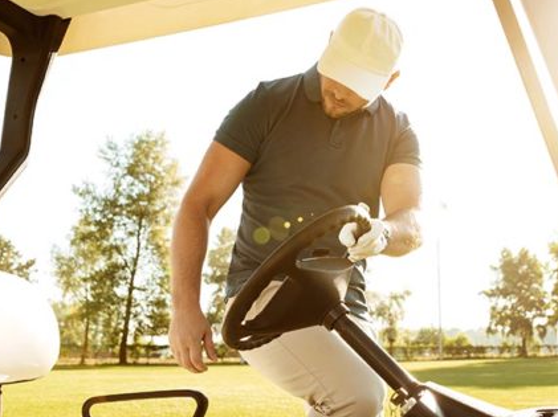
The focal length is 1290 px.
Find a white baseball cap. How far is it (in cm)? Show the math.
Location: (362, 52)
Edge pixels: (347, 88), (379, 12)
Size in pixels = sqrt((379 - 347)^2 + (88 - 12)^2) = 82 px
True size: about 22.3 cm
Depth = focal length * true size / size in pixels = 1290 * 22.3 / 82 = 350.8 cm
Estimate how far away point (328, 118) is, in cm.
378.1
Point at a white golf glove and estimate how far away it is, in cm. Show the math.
Location: (365, 240)
Edge pixels: (345, 245), (387, 229)
Size in pixels = sqrt((387 - 345)^2 + (245 - 229)^2) = 45 px
True size: about 10.0 cm
Depth = focal length * true size / size in pixels = 1290 * 10.0 / 45 = 286.7 cm
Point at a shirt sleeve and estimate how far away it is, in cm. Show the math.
Location: (245, 126)
Edge pixels: (236, 152), (261, 84)
Size in pixels = sqrt((261 - 236)^2 + (152 - 84)^2) = 72 px
True size: about 21.3 cm
Depth = focal length * true size / size in pixels = 1290 * 21.3 / 72 = 381.6 cm
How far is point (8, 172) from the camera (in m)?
3.28
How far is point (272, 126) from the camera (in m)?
3.77
